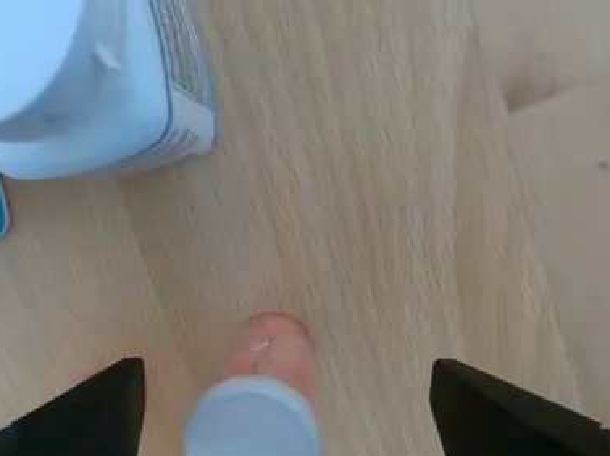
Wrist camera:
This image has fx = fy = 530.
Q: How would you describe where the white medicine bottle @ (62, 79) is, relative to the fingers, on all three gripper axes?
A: left: 4 cm, up: 6 cm, back: 2 cm
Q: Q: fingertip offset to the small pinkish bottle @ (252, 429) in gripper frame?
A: left: 1 cm, down: 0 cm, back: 1 cm
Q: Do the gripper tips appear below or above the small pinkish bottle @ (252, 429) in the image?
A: above
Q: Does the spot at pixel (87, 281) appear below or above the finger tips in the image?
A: above
